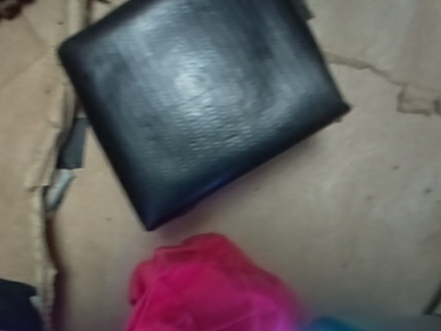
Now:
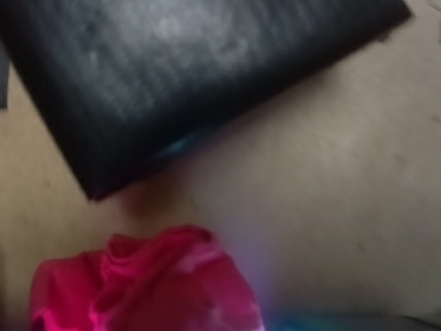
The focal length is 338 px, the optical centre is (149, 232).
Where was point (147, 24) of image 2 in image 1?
[183, 124]
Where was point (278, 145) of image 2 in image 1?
[276, 190]
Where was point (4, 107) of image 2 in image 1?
[82, 166]
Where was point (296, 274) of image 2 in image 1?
[295, 286]
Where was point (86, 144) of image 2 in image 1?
[145, 195]
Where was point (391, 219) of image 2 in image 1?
[366, 243]
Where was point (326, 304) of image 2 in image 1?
[320, 310]
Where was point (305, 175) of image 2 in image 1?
[298, 211]
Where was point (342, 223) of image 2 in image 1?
[328, 246]
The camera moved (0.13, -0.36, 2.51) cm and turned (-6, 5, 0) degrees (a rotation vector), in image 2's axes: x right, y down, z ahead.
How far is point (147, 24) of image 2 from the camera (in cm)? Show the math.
In image 1: (183, 124)
Lens distortion: too large to triangulate
Depth ≈ 3.8 cm
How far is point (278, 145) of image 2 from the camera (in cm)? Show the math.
In image 1: (276, 190)
Lens distortion: small
With the camera's turn undone = (276, 190) rotated by (6, -5, 0) degrees = (245, 155)
Disparity in x = 245 - 278 = -33 px
Pixels from centre = 245 - 149 = 96 px
Depth = (focal length · move right - pixels from centre · move ahead) / disparity = (338 · 0.13 - 96 · 2.51) / (-33) = (43.94 - 240.96) / (-33) = -197.02 / (-33) = 6.0 cm
